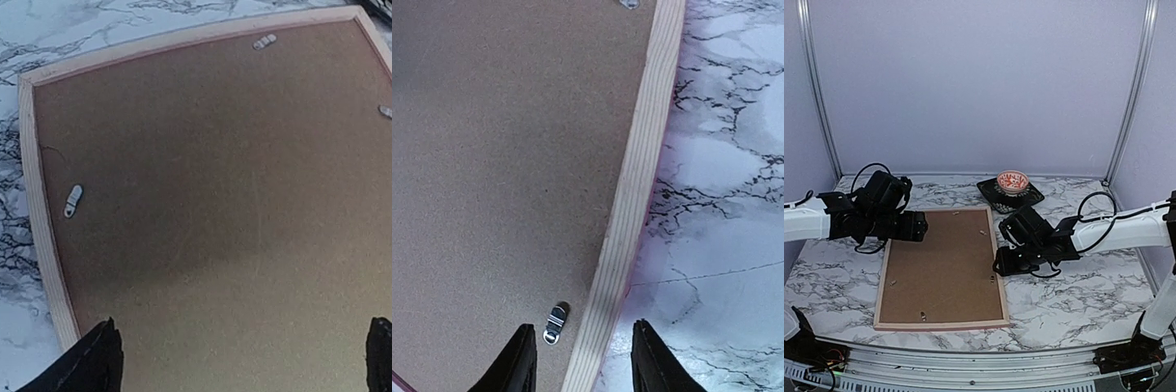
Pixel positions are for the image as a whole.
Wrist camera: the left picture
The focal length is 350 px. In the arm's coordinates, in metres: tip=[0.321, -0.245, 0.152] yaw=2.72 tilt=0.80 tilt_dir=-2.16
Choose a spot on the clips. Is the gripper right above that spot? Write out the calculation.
Clips: pixel (72, 200)
Spot straight below the gripper: (211, 310)
Offset right in the image ≈ -0.100 m
Offset up in the image ≈ 0.072 m
Image right, in the arm's axes = (cos(yaw), sin(yaw)) = (cos(2.72), sin(2.72)) = (-0.912, 0.409)
Image up, in the arm's axes = (-sin(yaw), cos(yaw)) = (-0.409, -0.912)
Move = offset right * image right + offset up * image up = -0.100 * (-0.912, 0.409) + 0.072 * (-0.409, -0.912) = (0.062, -0.107) m
Goal = tip + move = (0.321, -0.245) + (0.062, -0.107) = (0.383, -0.352) m
Distance to move = sqrt(0.062^2 + (-0.107)^2) = 0.124 m
Lined up (within 0.02 m)? 0.124 >= 0.02, so no
